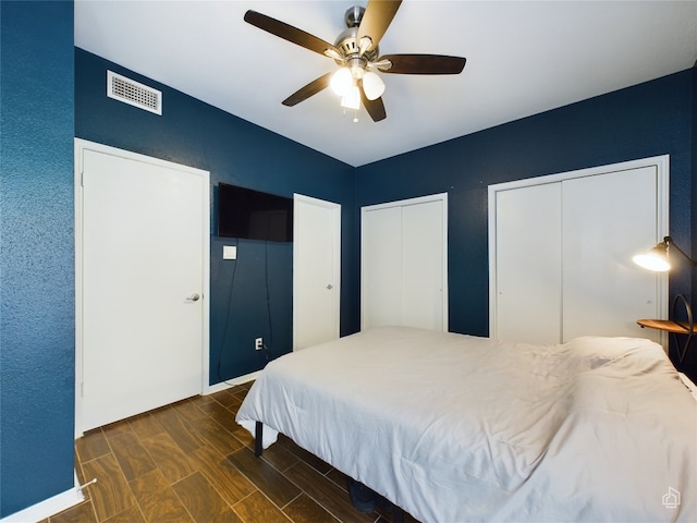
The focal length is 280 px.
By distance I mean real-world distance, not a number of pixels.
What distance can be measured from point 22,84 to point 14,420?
5.03 ft

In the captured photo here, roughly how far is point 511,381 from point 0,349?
7.95 ft

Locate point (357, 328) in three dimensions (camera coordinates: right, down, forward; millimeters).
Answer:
(137, 991, 4090)

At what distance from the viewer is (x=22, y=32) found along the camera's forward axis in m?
1.28

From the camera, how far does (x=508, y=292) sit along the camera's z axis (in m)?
2.85

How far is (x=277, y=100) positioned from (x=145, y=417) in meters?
2.86

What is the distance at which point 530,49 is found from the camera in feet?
6.13

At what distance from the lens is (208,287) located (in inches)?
99.9

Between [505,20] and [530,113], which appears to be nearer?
[505,20]

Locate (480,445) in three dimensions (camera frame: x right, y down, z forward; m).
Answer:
(0.48, 0.67, 1.01)

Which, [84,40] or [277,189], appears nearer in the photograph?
[84,40]

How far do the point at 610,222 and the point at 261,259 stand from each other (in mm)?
3236

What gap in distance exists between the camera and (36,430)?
51.6 inches

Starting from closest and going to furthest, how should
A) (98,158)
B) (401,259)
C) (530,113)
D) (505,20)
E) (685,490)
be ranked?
(685,490) < (505,20) < (98,158) < (530,113) < (401,259)

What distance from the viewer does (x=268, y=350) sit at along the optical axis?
3.05m

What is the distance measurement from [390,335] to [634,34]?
261 centimetres

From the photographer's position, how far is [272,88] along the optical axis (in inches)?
91.7

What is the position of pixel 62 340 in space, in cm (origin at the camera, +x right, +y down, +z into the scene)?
(-142, 39, 137)

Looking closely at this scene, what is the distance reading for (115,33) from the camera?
70.2 inches

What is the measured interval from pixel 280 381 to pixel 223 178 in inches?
79.7

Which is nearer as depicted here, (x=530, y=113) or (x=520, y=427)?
(x=520, y=427)

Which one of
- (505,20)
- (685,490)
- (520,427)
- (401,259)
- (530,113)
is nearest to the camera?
(685,490)

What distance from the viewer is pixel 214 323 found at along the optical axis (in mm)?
2602
